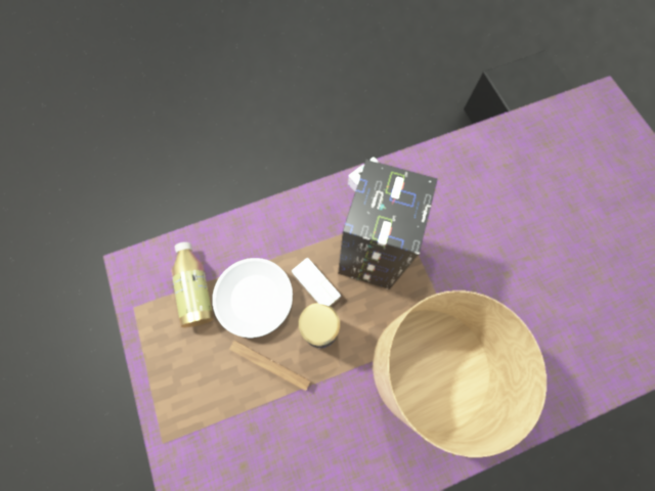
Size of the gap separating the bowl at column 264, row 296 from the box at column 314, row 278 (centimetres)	2 cm
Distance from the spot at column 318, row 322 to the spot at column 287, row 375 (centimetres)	14 cm
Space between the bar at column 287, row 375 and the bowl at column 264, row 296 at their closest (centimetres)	2 cm
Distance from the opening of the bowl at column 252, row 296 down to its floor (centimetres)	3 cm
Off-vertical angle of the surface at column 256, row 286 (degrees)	90°
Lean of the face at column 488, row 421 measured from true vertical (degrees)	0°
